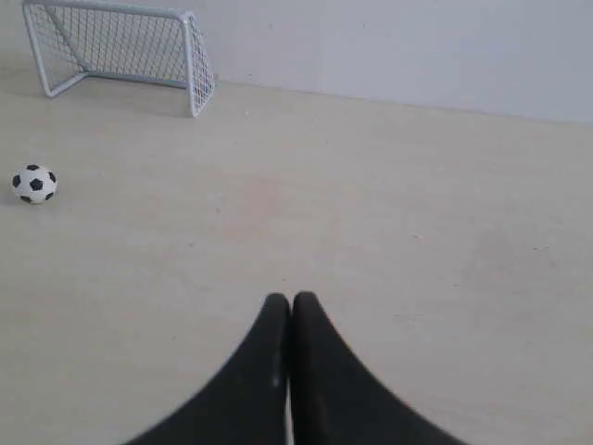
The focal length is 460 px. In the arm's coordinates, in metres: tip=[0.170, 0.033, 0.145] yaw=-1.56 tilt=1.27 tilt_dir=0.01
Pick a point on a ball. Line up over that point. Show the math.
Ball: pixel (34, 184)
Where the gripper would land: below the image
Error right in the image ≈ -0.222 m
Error up in the image ≈ 0.255 m
Image right, in the arm's axes = (cos(yaw), sin(yaw)) = (cos(-1.56), sin(-1.56)) = (0.011, -1.000)
Image up, in the arm's axes = (-sin(yaw), cos(yaw)) = (1.000, 0.011)
Move = error right × image right + error up × image up = -0.222 × (0.011, -1.000) + 0.255 × (1.000, 0.011) = (0.253, 0.225) m
Goal = tip + move = (0.170, 0.033) + (0.253, 0.225) = (0.423, 0.258) m
Length of the move = √(0.253² + 0.225²) = 0.339 m
Lined up to begin with (within 0.02 m)? 0.339 ≥ 0.02, so no
